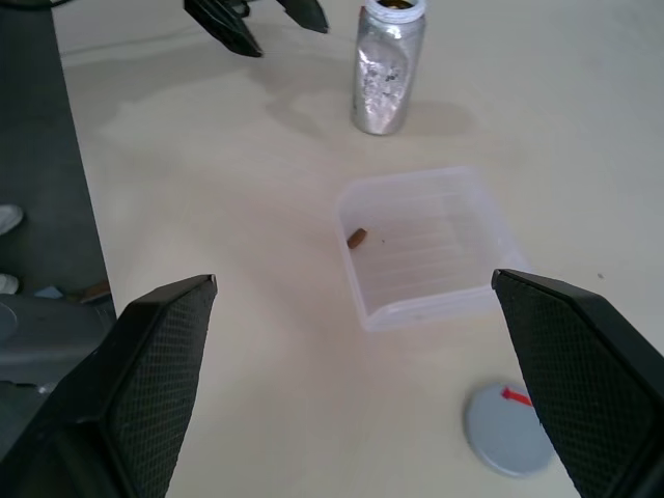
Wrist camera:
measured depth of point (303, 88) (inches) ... 16.2
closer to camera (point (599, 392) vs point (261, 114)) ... point (599, 392)
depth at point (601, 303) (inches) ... 2.8
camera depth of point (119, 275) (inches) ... 11.3
